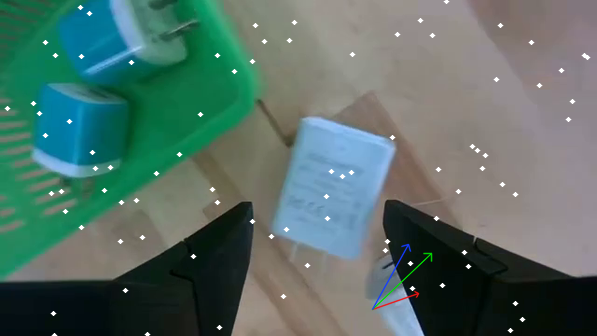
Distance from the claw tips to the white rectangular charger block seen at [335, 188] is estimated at 11 mm.
